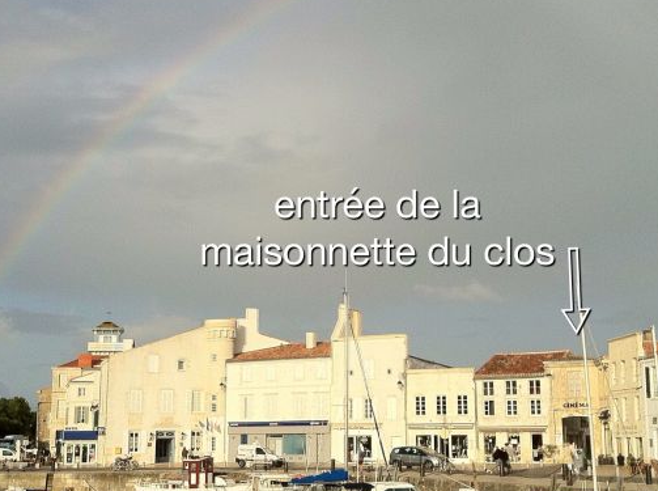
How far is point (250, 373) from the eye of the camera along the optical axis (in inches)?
3032

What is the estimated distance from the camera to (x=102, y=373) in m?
76.7

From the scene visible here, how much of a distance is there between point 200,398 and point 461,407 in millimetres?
21978

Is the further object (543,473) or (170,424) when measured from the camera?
(170,424)

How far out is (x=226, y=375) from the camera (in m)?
78.1

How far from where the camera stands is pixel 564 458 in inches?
2481

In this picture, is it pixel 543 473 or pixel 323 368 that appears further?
pixel 323 368

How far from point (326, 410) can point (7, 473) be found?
23.6 meters

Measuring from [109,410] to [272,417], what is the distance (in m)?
13.0

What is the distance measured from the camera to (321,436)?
73.3 metres

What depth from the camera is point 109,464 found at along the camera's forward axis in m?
75.6

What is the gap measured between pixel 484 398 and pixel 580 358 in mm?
7150

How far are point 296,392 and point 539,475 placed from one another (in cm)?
2558

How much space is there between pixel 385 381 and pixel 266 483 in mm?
17113

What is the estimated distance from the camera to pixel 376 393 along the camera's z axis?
71458mm

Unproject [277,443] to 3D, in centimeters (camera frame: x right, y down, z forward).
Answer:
(-401, 1551, 7526)

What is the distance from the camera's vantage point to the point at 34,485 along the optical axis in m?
62.0

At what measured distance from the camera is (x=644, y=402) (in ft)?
186

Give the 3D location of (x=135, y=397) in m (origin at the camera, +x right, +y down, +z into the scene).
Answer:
(-15.55, 12.20, 76.81)

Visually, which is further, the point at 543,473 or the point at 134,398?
the point at 134,398

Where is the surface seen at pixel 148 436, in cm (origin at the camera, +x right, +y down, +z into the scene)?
(-1453, 1539, 7696)
